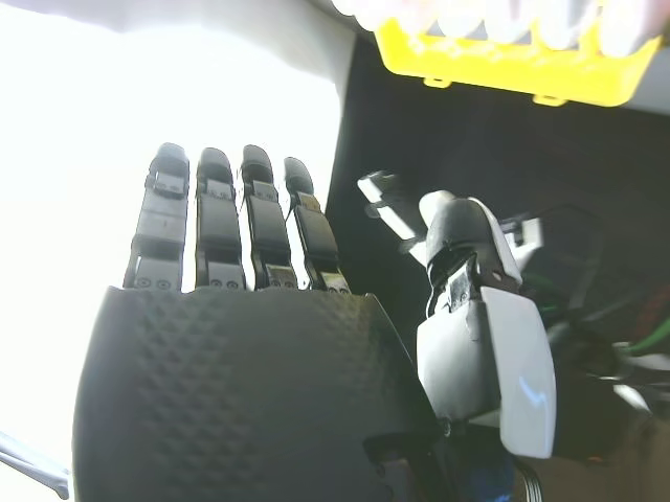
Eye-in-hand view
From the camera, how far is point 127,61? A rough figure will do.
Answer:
That's 31 cm.
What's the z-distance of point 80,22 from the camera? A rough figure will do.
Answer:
It's roughly 28 cm from the lens.
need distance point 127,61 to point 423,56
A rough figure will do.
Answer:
About 31 cm.
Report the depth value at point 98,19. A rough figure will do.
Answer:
About 29 cm from the camera.
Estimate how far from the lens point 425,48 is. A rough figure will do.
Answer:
Maybe 37 cm.
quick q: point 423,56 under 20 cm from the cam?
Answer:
no
